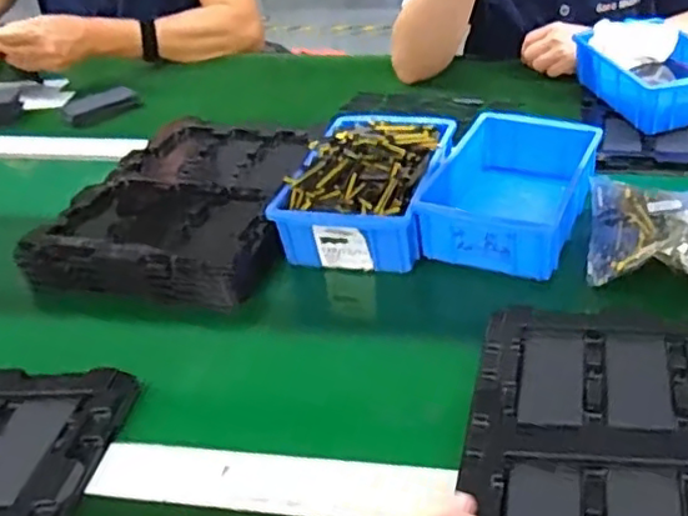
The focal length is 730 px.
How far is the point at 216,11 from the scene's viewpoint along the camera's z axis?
118.4 centimetres

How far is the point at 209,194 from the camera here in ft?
2.588

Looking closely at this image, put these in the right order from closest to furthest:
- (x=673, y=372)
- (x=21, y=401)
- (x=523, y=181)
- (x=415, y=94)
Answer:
(x=673, y=372) < (x=21, y=401) < (x=523, y=181) < (x=415, y=94)

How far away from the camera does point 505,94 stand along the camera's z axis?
37.78 inches

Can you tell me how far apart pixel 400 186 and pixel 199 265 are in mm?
192

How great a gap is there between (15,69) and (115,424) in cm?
80.7

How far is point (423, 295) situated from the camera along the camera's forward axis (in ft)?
2.226

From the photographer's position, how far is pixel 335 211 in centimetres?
66.1

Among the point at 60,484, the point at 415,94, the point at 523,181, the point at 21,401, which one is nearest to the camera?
the point at 60,484

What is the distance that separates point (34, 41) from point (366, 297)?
691 millimetres

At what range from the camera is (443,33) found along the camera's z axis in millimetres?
945

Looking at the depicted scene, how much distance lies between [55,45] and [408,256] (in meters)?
0.703

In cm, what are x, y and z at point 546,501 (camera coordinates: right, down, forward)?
(12.0, 14.3, 41.9)

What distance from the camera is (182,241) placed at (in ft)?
2.395

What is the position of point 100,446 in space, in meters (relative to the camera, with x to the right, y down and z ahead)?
(-0.161, 0.129, 0.560)

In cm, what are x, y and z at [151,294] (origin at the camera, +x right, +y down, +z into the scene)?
(-16.1, 3.0, 69.7)

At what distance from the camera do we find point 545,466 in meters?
0.436

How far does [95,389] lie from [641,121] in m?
0.604

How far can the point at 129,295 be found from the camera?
0.702 meters

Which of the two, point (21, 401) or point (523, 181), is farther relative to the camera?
point (523, 181)

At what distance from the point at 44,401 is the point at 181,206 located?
0.810 feet

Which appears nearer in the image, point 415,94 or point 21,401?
point 21,401
